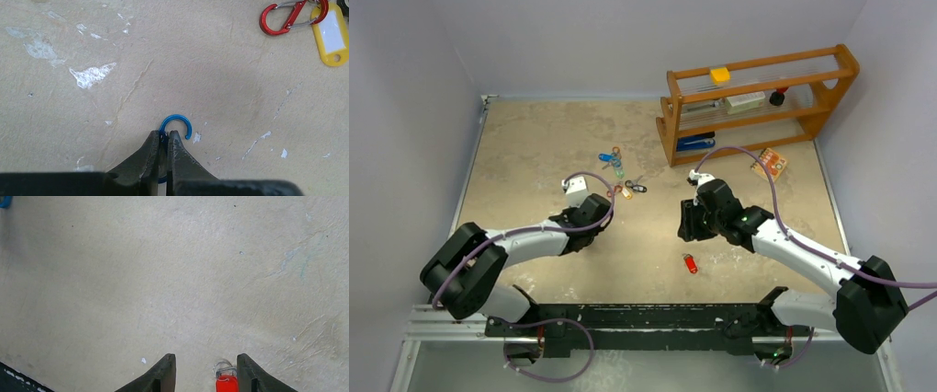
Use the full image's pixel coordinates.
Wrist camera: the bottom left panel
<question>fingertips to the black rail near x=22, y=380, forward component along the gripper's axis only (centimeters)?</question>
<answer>7.0 cm</answer>
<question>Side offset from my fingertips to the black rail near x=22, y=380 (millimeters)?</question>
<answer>233 mm left</answer>
